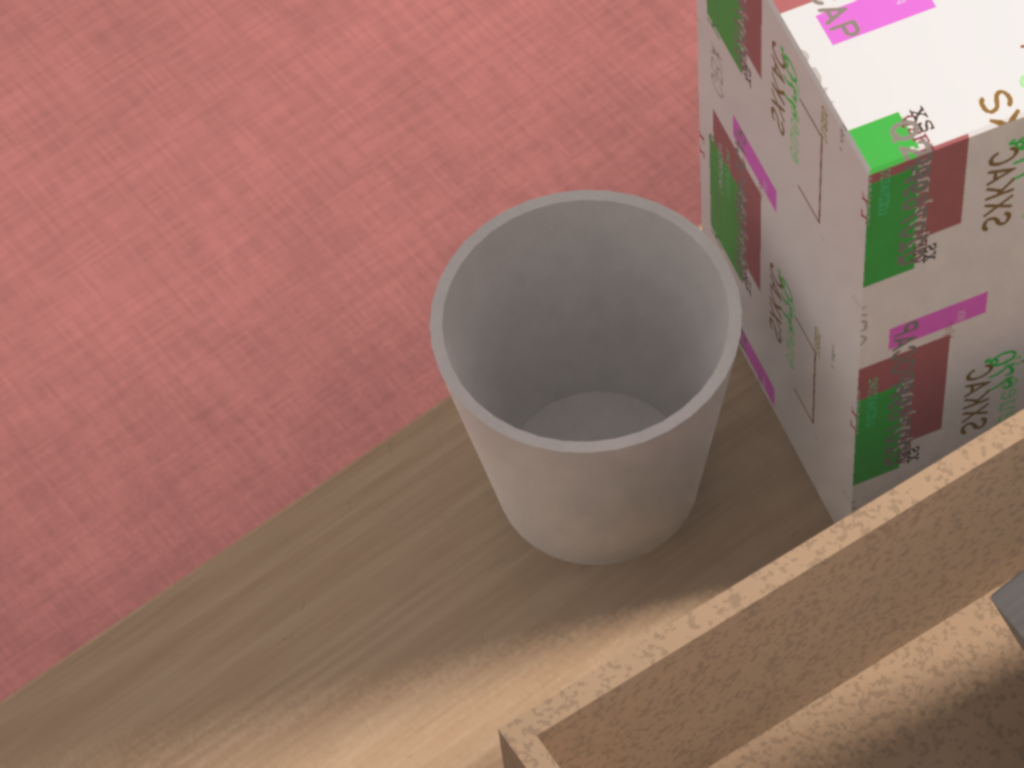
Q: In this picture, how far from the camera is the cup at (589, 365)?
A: 0.86 m
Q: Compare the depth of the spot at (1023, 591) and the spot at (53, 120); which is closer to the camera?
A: the spot at (1023, 591)
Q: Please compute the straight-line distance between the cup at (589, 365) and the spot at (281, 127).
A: 1.22 m
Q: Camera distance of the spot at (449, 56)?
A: 2.08 m
